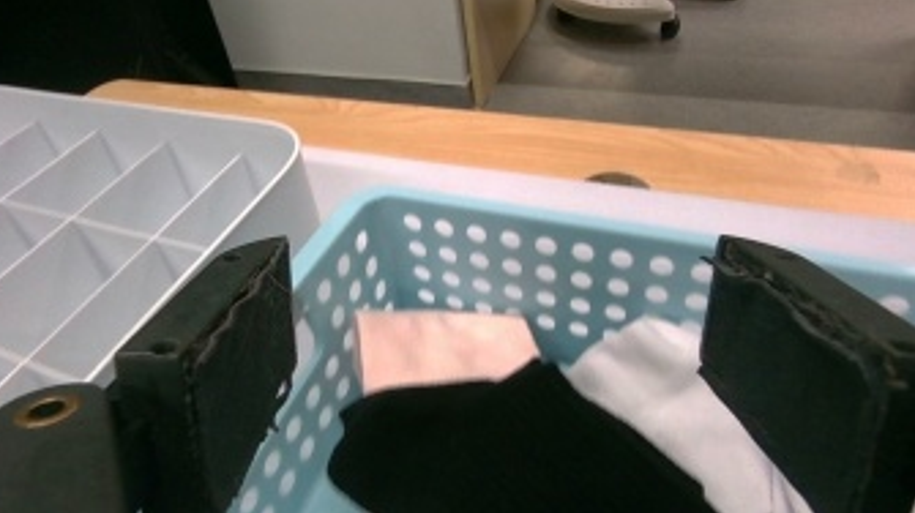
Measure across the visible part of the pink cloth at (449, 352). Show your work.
Actual span ~ 7.7 cm
Endpoints: (359, 352), (536, 352)
Span in the image = 536 - 359 = 177 px
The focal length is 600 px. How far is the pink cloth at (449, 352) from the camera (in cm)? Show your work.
Depth = focal length * actual span / span in the image = 600 * 7.7 / 177 = 26.1 cm
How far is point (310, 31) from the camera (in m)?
1.605
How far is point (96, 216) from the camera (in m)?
0.334
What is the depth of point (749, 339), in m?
0.087
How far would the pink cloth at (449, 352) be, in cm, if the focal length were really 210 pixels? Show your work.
Depth = focal length * actual span / span in the image = 210 * 7.7 / 177 = 9.1 cm
